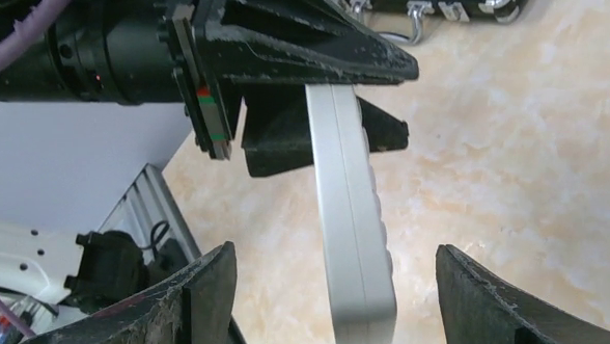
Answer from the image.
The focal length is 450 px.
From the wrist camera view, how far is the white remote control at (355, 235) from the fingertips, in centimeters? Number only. 1.1
